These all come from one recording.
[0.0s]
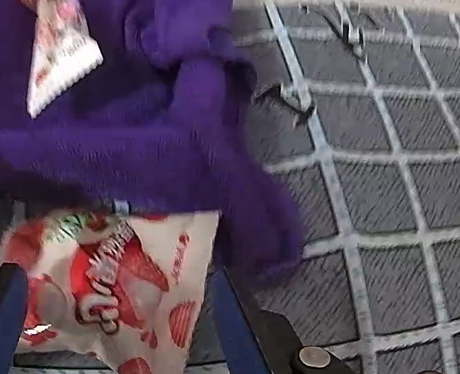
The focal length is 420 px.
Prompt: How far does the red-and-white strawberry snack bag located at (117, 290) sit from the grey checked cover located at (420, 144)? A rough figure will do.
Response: The distance is about 15 cm.

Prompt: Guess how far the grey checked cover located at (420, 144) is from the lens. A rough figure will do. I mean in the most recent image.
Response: 19 cm.

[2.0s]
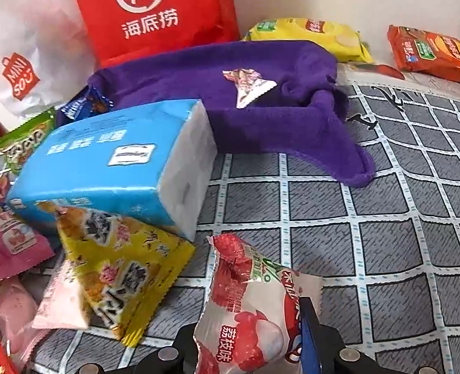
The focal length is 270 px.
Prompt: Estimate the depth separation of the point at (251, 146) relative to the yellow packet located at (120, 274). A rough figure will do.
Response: 9 cm.

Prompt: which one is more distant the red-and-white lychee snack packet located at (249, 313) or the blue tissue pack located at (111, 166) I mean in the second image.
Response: That's the blue tissue pack.

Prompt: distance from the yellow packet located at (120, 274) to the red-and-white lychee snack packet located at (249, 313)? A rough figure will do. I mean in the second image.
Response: Straight line: 7 cm.

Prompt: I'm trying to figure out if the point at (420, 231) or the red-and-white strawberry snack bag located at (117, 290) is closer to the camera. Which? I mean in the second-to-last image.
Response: The red-and-white strawberry snack bag located at (117, 290).

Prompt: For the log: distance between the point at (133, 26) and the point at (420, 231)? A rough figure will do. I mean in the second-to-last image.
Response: It's about 17 cm.

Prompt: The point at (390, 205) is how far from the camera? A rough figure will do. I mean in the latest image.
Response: I'd estimate 15 cm.

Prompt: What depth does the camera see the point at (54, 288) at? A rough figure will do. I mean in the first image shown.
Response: About 12 cm.

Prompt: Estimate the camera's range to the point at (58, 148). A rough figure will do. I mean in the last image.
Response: Around 17 cm.

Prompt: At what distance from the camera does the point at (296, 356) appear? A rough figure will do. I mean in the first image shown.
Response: Approximately 8 cm.

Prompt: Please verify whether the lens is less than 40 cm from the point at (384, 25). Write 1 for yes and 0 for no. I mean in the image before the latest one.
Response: 1

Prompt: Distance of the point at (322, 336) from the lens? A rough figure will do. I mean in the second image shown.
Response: The camera is 8 cm from the point at (322, 336).

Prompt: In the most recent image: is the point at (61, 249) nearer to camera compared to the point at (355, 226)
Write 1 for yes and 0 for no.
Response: 0

